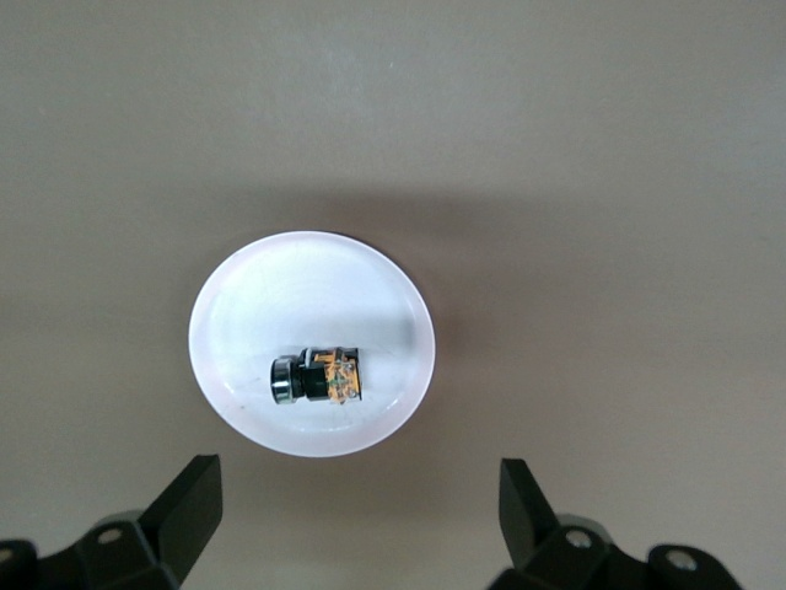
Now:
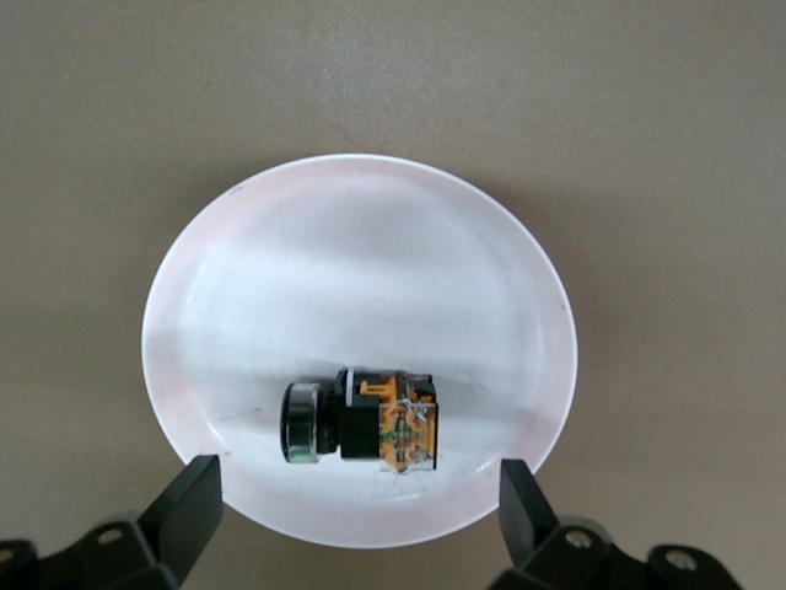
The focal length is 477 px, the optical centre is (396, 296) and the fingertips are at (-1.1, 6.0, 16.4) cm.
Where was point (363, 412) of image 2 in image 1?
[316, 371]
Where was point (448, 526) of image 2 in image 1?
[376, 438]
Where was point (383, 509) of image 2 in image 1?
[336, 429]
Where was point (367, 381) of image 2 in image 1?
[319, 354]
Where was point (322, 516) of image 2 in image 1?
[301, 438]
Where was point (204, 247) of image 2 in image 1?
[219, 287]
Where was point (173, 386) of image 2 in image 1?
[208, 368]
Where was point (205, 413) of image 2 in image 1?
[227, 383]
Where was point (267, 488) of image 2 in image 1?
[267, 424]
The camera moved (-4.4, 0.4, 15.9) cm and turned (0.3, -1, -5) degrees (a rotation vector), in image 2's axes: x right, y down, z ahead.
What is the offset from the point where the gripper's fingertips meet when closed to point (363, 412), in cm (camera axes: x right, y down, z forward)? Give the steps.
Match in image 1: (316, 371)
Lens distortion: small
Without the rotation = (316, 371) rotated by (-0.3, 1, 5) degrees = (318, 366)
Shift in y = 366 - 412 = -46 px
Pixels from centre = 366 - 296 = 70 px
Depth = (focal length × move down - pixels from centre × move ahead) / shift = (477 × 0.4 - 70 × 15.9) / (-46) = (190.8 - 1113) / (-46) = -922.2 / (-46) = 20.0 cm
Right of the camera = (x - centre x) × depth / focal length = (363 - 396) × 20.0 / 477 = -1.4 cm
Down from the camera = (y - centre y) × depth / focal length = (412 - 296) × 20.0 / 477 = 4.9 cm
Offset = (right, down, depth) - fingertips = (-1.4, 4.9, 20.0) - (-1.1, 6.0, 16.4) = (-0.3, -1.1, 3.6) cm
Would the fingertips close on that exact spot? no
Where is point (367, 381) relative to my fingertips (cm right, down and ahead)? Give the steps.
Match in image 1: (319, 354)
Lens distortion: small
Without the rotation = (319, 354) rotated by (-0.3, 1, 5) degrees = (323, 350)
Shift in x = 323 - 367 = -44 px
Pixels from centre = 323 - 396 = -73 px
Depth = (focal length × move right - pixels from centre × move ahead) / shift = (477 × (-4.4) - (-73) × 15.9) / (-44) = (-2098.8 - (-1160.7)) / (-44) = -938.1 / (-44) = 21.3 cm
Right of the camera = (x - centre x) × depth / focal length = (367 - 396) × 21.3 / 477 = -1.3 cm
Down from the camera = (y - centre y) × depth / focal length = (381 - 296) × 21.3 / 477 = 3.8 cm
Offset = (right, down, depth) - fingertips = (-1.3, 3.8, 21.3) - (-1.1, 6.0, 16.4) = (-0.2, -2.2, 4.9) cm
Would the fingertips close on that exact spot? no
